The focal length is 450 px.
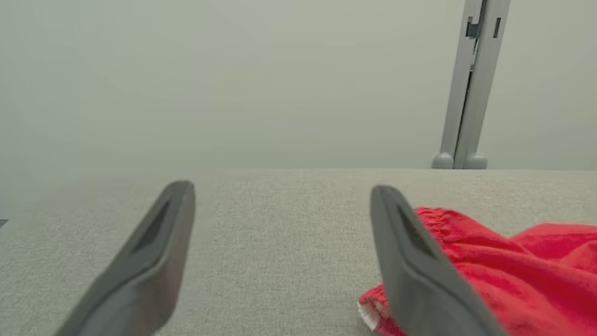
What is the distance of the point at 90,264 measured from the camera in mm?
349

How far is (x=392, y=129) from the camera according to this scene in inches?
34.81

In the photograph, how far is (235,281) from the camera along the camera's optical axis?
33.2 cm

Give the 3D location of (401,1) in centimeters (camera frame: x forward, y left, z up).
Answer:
(78.6, -17.8, 29.1)

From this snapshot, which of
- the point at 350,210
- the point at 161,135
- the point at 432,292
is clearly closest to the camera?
the point at 432,292

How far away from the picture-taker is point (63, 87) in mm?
803

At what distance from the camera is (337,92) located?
84.5 cm

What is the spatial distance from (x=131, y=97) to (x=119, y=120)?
0.055 m

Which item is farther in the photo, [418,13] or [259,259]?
[418,13]

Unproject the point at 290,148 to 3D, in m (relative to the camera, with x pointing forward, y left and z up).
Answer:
(0.886, 0.015, 0.040)

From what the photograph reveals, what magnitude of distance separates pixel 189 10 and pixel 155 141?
26.0 cm

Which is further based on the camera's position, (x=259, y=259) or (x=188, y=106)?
(x=188, y=106)

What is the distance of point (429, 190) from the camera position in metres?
0.481

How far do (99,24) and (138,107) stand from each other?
16.0 cm

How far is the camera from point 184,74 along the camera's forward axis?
0.811 m

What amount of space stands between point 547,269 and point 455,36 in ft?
2.139

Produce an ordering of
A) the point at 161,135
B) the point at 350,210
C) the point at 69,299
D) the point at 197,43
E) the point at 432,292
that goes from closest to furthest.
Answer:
1. the point at 432,292
2. the point at 69,299
3. the point at 350,210
4. the point at 197,43
5. the point at 161,135

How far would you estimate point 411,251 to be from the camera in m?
0.086

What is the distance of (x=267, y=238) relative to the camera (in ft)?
1.250

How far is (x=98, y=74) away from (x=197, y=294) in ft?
2.055

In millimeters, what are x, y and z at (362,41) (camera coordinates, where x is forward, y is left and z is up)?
(809, -114, 229)

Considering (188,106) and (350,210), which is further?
(188,106)

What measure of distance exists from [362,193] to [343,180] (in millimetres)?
39
